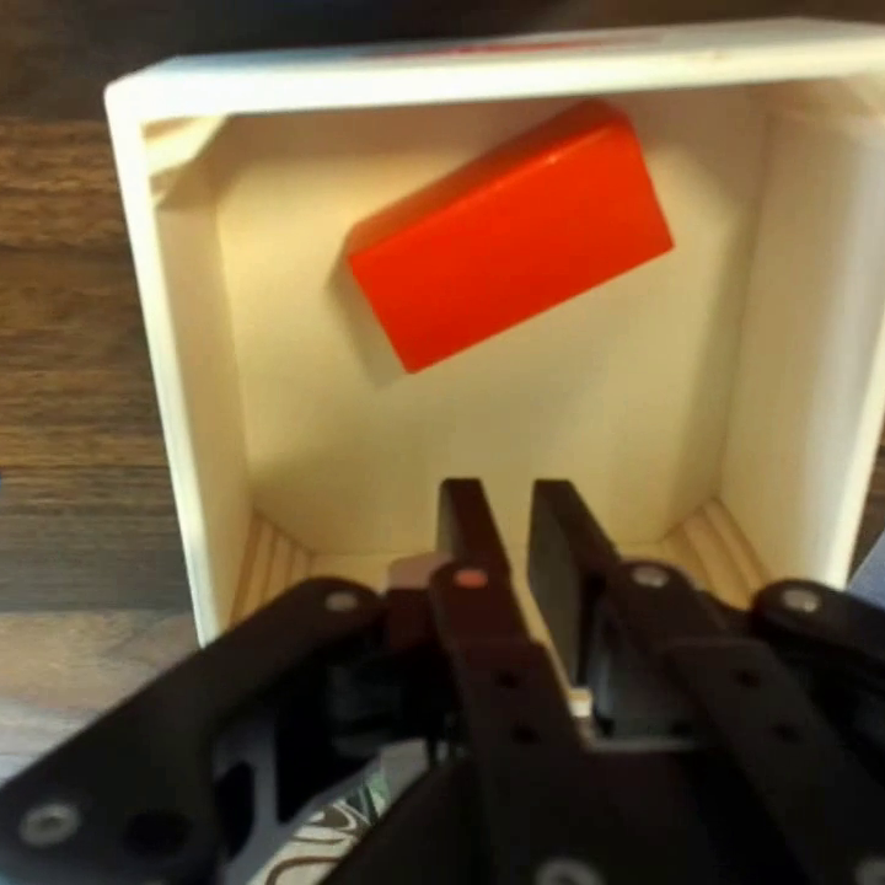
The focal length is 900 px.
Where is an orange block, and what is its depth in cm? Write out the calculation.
Pixel: (537, 223)
Edge pixels: (369, 300), (646, 167)
Size in pixels = √((646 − 369)² + (300 − 167)²) = 307 px
True size ≈ 5.9 cm
Distance from the camera = focal length × true size / size in pixels = 900 × 5.9 / 307 = 17.3 cm
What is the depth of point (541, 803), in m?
0.08
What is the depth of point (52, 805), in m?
0.09
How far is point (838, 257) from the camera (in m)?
0.17
